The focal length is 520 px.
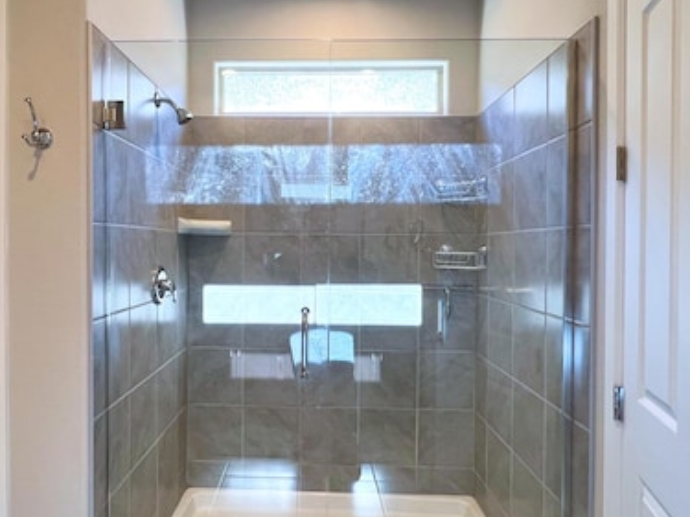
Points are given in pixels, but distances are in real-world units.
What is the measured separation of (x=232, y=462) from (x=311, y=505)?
458 millimetres

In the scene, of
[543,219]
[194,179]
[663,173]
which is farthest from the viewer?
[194,179]

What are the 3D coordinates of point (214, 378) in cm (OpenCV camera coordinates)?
(-68, 62, 264)

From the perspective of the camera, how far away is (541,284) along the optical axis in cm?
197

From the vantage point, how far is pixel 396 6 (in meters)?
2.88

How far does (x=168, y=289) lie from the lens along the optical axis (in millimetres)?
2323

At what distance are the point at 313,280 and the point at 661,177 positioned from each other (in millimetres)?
1697

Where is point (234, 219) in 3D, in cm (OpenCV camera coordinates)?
(-56, -19, 260)

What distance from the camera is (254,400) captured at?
2.65 meters

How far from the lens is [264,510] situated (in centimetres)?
249

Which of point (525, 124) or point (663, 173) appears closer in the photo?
point (663, 173)

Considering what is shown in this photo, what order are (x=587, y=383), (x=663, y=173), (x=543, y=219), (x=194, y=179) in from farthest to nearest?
(x=194, y=179) → (x=543, y=219) → (x=587, y=383) → (x=663, y=173)

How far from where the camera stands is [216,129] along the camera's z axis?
2.61 metres

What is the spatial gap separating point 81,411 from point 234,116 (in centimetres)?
161

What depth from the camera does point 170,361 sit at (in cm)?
236

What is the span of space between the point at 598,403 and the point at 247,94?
2006mm

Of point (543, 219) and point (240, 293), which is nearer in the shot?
point (543, 219)

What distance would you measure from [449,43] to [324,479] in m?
2.23

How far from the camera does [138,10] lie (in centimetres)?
200

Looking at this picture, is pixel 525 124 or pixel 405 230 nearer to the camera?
pixel 525 124

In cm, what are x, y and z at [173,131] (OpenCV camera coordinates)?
(-81, -60, 241)

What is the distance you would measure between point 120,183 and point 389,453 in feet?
5.99

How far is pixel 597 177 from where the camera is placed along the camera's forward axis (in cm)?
156
